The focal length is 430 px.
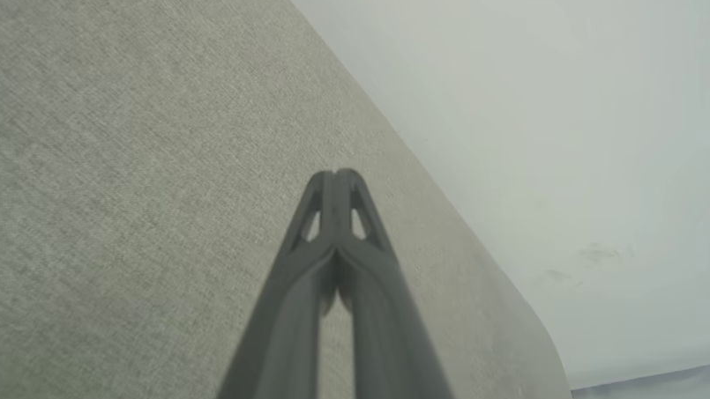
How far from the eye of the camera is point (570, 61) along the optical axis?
61.6 cm

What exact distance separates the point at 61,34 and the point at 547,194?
2.547 feet

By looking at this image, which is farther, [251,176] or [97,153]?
[251,176]

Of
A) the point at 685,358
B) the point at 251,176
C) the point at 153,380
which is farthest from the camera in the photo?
the point at 685,358

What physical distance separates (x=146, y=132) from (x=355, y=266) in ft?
0.54

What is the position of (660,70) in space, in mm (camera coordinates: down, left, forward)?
(-191, -451, 614)

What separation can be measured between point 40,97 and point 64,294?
80mm

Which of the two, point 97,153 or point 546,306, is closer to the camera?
point 97,153

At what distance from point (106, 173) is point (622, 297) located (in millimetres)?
1076

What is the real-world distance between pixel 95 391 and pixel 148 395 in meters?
0.02

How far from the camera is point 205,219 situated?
21.4cm

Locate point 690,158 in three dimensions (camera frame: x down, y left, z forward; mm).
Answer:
(-68, -565, 714)

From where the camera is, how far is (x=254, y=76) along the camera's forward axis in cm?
29.2

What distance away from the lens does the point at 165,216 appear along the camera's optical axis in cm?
19.7

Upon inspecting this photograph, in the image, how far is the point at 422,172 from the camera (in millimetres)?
497

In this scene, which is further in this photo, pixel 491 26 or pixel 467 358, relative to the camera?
pixel 491 26

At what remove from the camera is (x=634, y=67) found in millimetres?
615

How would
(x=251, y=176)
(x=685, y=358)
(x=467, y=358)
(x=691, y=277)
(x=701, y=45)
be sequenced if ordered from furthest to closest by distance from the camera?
(x=685, y=358), (x=691, y=277), (x=701, y=45), (x=467, y=358), (x=251, y=176)

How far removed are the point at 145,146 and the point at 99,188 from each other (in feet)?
0.11

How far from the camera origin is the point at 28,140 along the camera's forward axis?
16.1 cm

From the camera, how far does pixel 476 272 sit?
19.87 inches

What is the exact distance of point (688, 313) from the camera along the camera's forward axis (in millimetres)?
993

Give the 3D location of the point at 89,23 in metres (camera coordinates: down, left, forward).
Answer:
(-0.085, 0.129, 0.199)
